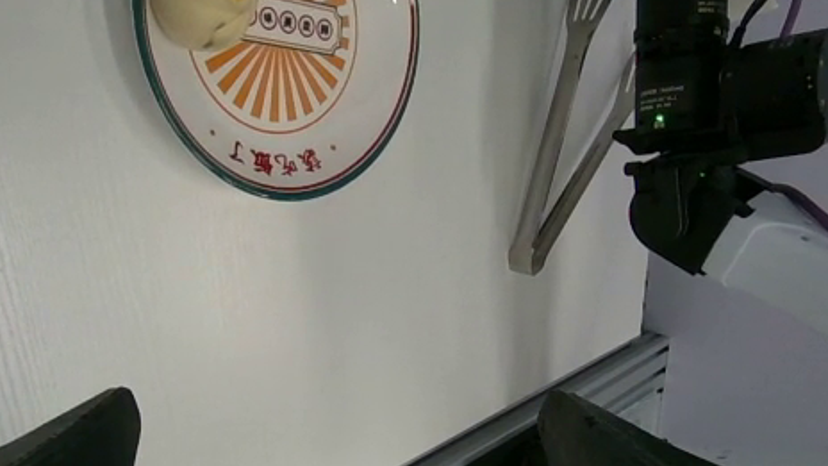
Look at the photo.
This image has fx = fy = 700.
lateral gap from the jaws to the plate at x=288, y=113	Left 1.6 inches.
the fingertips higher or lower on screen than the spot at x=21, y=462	Higher.
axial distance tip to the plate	11.4 inches.
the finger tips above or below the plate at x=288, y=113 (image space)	Below.
